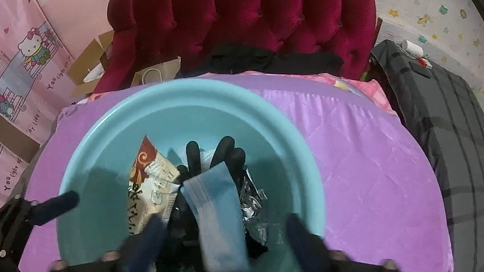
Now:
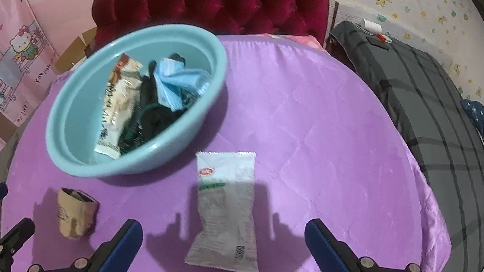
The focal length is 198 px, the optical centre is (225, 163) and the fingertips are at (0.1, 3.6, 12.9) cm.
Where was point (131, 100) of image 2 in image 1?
[165, 208]
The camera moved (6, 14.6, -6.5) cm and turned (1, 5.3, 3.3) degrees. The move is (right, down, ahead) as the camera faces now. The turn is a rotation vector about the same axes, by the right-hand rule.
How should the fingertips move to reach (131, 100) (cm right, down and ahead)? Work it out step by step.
Same point in image 1: (165, 208)
Lens distortion: too large to triangulate
Depth by eye ≈ 25.4 cm
Right of the camera ≈ -13.7 cm
Down from the camera ≈ -9.2 cm
Offset = (right, down, depth) - fingertips = (-13.7, -9.2, 25.4) - (0.1, 3.6, 12.9) = (-13.8, -12.8, 12.5) cm
Between the fingers? no
